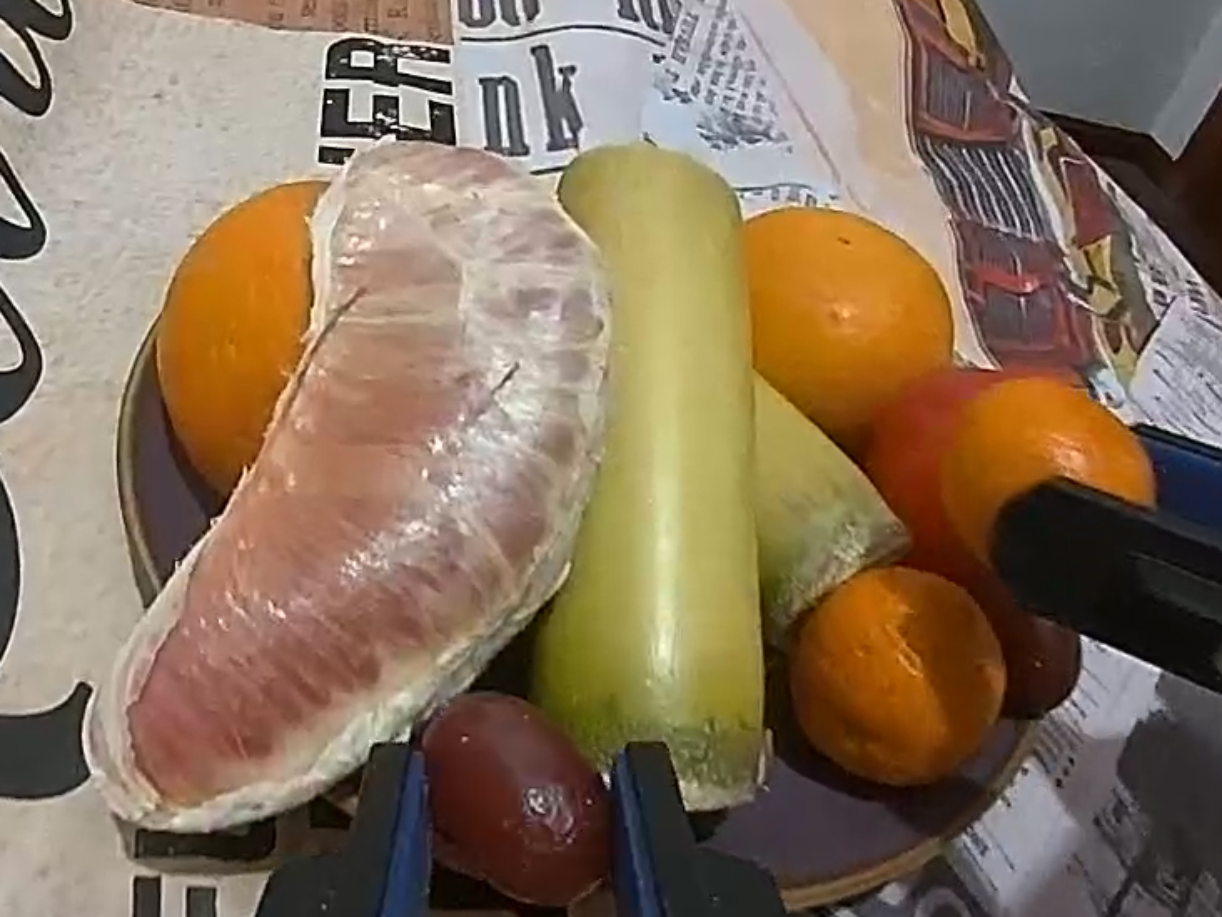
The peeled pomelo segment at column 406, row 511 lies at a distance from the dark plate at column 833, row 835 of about 8.8 centimetres.
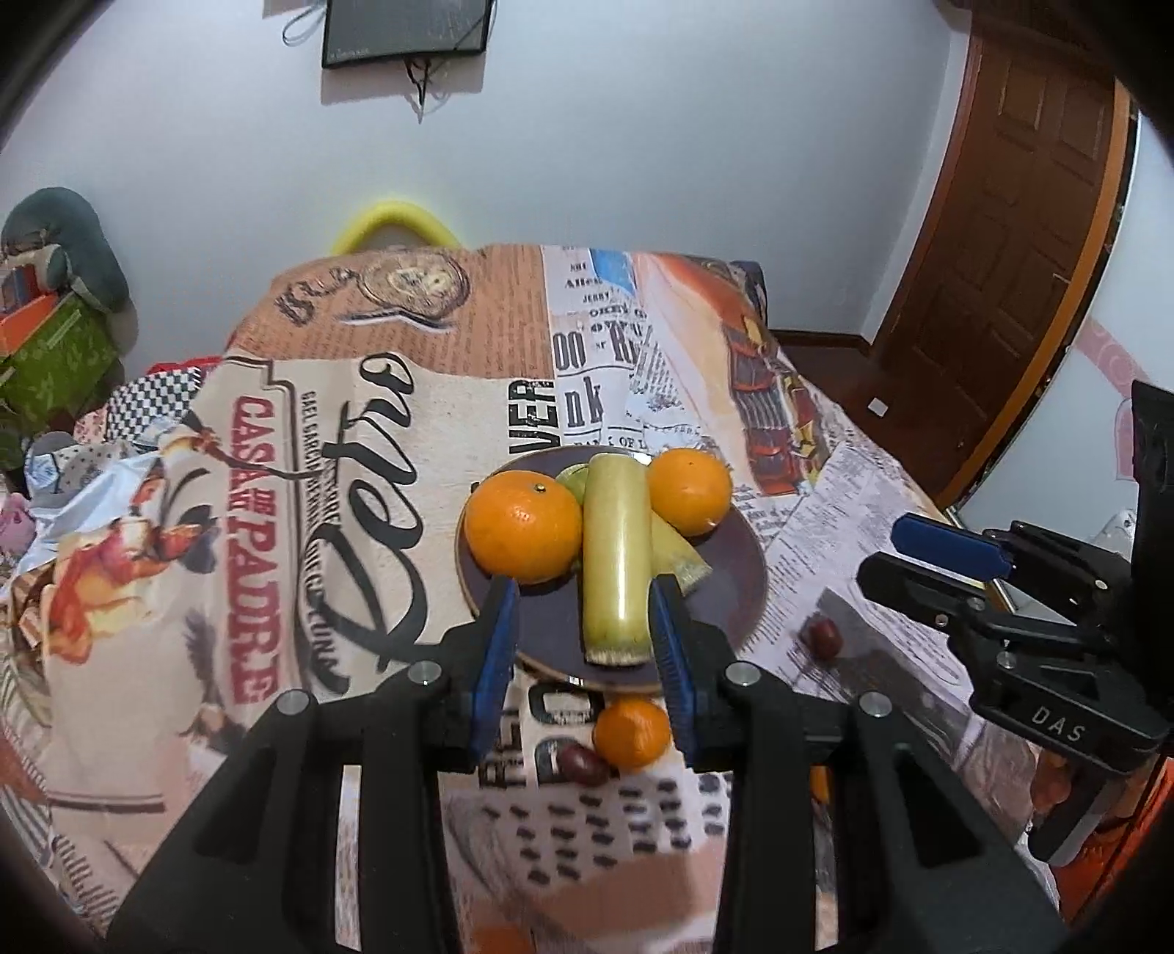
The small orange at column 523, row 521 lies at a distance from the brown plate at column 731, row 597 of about 13.7 centimetres.
